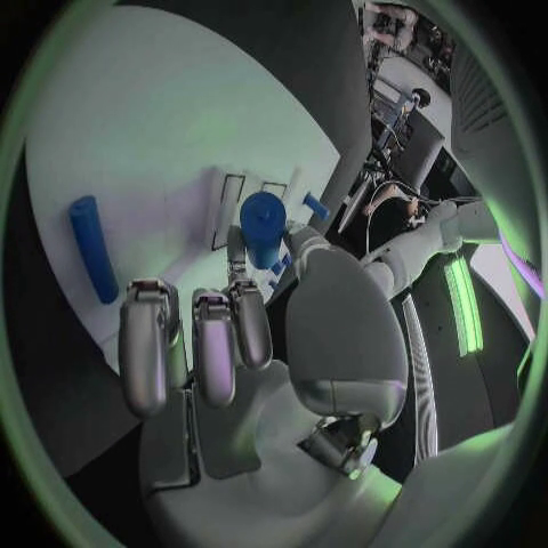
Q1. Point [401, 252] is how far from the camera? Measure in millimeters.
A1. 312 mm

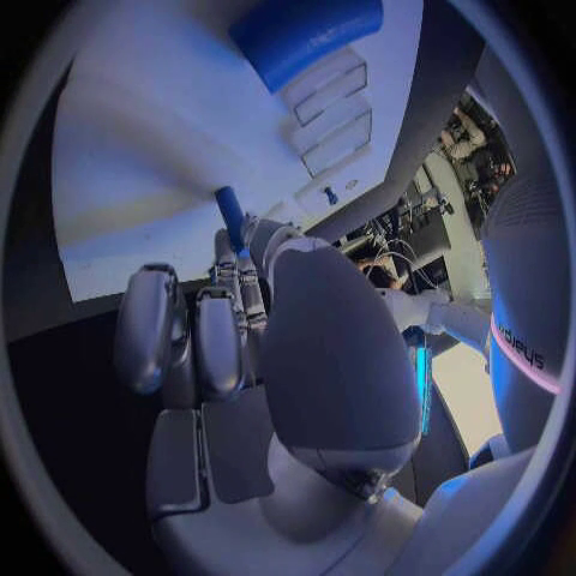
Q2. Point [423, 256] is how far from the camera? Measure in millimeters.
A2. 1148 mm

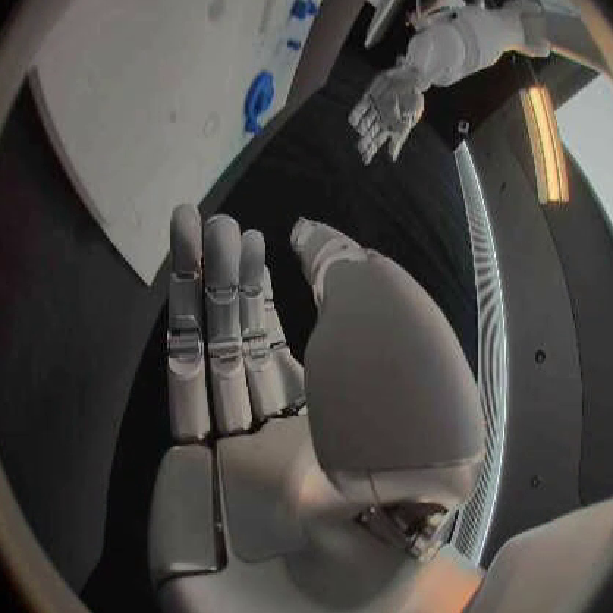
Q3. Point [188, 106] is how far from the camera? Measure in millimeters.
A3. 123 mm

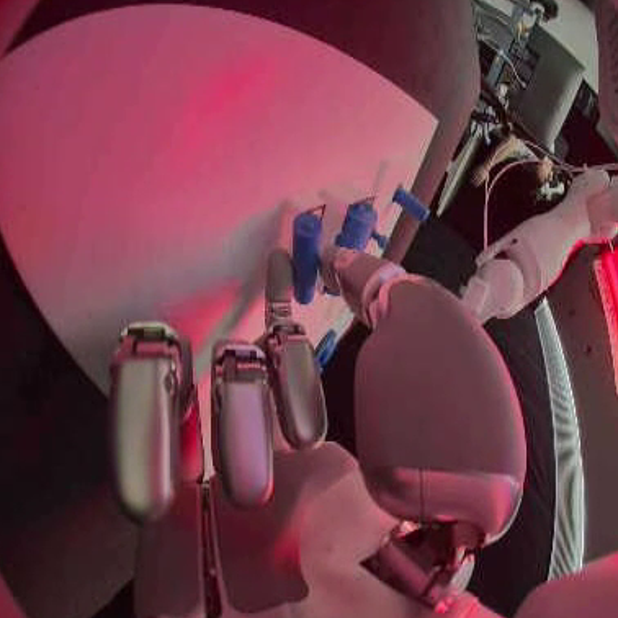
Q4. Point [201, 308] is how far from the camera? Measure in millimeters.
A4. 101 mm

